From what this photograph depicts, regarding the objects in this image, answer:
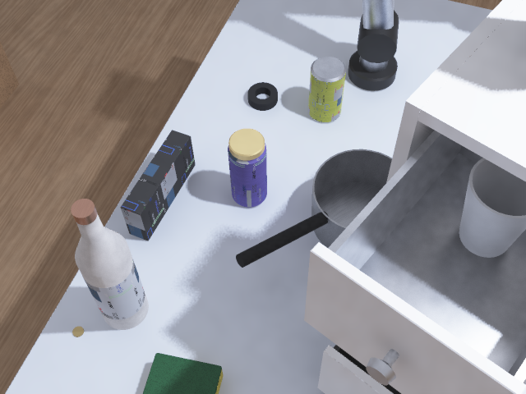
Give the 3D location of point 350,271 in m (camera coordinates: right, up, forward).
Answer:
(0.075, -0.064, 0.574)

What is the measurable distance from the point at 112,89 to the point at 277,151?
1226 mm

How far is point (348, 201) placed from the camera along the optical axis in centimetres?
121.7

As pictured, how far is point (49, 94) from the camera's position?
2.336m

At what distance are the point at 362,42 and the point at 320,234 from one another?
1.284 ft

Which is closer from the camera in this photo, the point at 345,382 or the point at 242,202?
the point at 345,382

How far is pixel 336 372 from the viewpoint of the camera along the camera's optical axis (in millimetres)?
908

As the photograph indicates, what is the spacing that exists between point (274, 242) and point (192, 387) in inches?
9.78

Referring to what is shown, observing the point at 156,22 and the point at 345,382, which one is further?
the point at 156,22

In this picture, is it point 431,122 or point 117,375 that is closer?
point 431,122

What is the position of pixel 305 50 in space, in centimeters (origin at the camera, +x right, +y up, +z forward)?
(9.1, 31.6, 144.5)

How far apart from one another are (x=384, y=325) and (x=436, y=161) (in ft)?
0.794

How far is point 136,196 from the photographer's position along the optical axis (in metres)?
1.129

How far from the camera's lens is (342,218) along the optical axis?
1.197m

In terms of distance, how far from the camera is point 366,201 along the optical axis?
1.217 metres

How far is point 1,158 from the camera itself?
85.89 inches

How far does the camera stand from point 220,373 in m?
1.011
